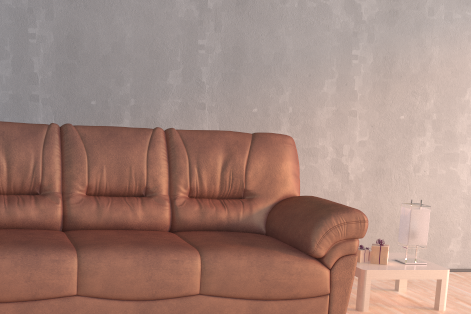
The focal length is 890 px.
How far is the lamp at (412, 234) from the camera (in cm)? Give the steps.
Opposite edges: (421, 202), (416, 264)
True size: about 36.5 cm
Size in the image = sqrt((421 - 416)^2 + (264 - 202)^2) = 62 px
Depth = focal length * true size / size in the image = 890 * 36.5 / 62 = 524.0 cm
